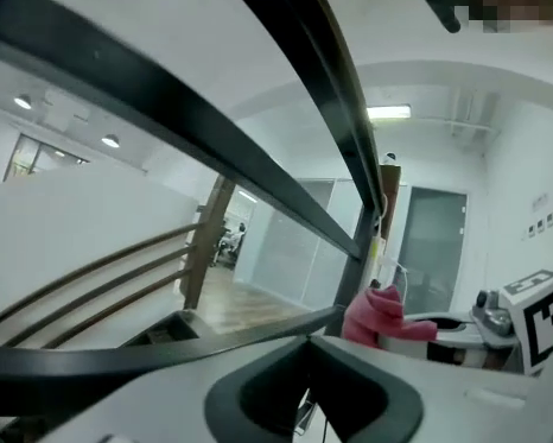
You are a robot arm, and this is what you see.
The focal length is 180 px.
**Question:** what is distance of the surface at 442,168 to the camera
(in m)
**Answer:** 1.95 meters.

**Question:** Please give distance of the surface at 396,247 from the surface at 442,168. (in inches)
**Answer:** 56 inches.

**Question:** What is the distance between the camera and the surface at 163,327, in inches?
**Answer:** 45 inches.

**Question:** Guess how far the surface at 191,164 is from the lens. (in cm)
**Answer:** 275 centimeters.

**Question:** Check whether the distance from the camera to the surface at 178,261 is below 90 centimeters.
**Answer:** No.

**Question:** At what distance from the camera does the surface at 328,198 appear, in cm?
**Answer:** 293 centimeters.

